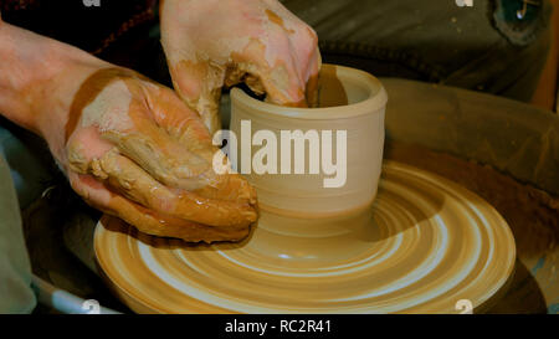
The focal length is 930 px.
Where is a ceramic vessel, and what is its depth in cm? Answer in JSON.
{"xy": [333, 117], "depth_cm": 61.4}
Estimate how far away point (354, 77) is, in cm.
68.2
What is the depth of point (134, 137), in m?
0.63
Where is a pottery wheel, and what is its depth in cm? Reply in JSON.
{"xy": [326, 258], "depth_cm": 65.5}
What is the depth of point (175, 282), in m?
0.63
